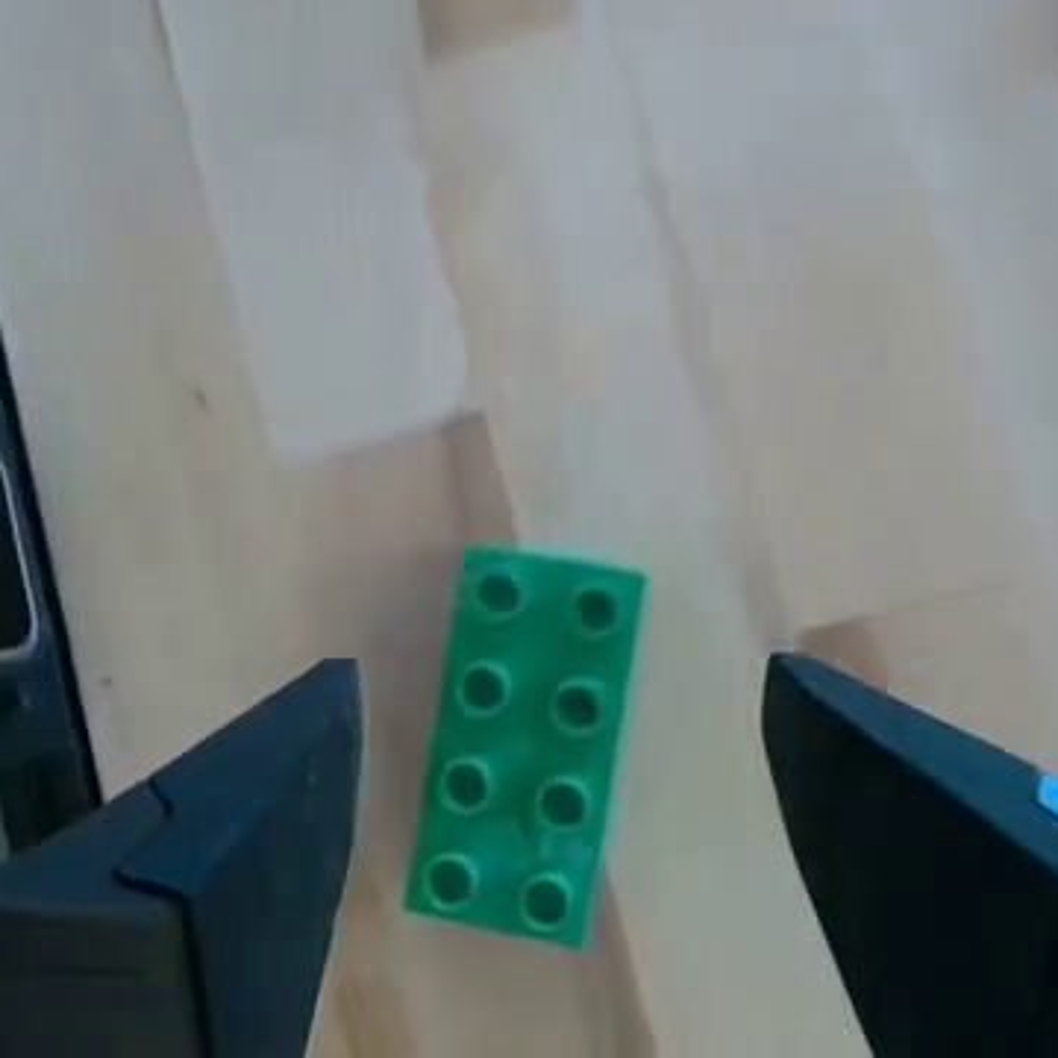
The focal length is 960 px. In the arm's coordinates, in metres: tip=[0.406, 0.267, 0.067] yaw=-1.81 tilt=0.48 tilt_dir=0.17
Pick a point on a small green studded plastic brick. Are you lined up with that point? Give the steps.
Small green studded plastic brick: pixel (524, 745)
Spot straight below the gripper: (608, 667)
Gap right in the picture ≈ -0.013 m
Gap up in the picture ≈ -0.013 m
Picture right, in the arm's axes = (cos(yaw), sin(yaw)) = (cos(-1.81), sin(-1.81)) = (-0.237, -0.972)
Picture up, in the arm's axes = (-sin(yaw), cos(yaw)) = (0.972, -0.237)
Move = gap right × picture right + gap up × picture up = -0.013 × (-0.237, -0.972) + (-0.013) × (0.972, -0.237) = (-0.010, 0.016) m
Target = tip + move = (0.406, 0.267) + (-0.010, 0.016) = (0.396, 0.283) m
Distance to move = √((-0.010)² + 0.016²) = 0.019 m
Lined up (within 0.02 m)? 0.019 < 0.02, so yes
